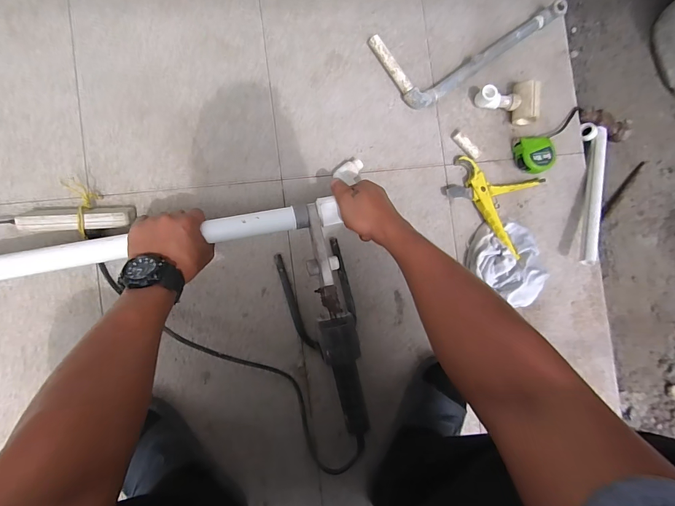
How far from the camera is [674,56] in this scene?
819 mm

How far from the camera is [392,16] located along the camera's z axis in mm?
659

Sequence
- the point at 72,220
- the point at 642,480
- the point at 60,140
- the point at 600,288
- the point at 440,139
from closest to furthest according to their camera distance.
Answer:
1. the point at 642,480
2. the point at 72,220
3. the point at 60,140
4. the point at 440,139
5. the point at 600,288

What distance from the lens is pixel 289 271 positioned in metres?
0.595

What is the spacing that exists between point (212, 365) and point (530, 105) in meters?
0.735

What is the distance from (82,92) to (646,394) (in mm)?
1238

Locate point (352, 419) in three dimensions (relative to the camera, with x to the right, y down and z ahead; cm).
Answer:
(2.0, 23.0, 49.0)

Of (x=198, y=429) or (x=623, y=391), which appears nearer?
(x=198, y=429)

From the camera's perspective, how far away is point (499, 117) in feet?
2.279

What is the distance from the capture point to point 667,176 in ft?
2.762

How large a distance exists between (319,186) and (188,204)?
22.1cm

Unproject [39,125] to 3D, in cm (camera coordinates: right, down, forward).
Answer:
(-47.1, -20.1, 53.1)

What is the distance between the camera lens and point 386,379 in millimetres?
624

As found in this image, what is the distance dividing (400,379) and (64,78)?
74.9cm

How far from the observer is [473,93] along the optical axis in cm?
68.7

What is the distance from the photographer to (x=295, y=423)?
59.5 cm

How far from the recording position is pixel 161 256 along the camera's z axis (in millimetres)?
424

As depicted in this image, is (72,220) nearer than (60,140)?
Yes

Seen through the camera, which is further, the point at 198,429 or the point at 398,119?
the point at 398,119

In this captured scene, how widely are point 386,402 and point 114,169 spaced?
59.8cm

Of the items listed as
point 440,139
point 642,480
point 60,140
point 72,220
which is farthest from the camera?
point 440,139

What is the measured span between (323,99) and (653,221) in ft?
2.583

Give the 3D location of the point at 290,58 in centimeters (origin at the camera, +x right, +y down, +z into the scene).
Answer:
(-8.4, -34.5, 61.2)
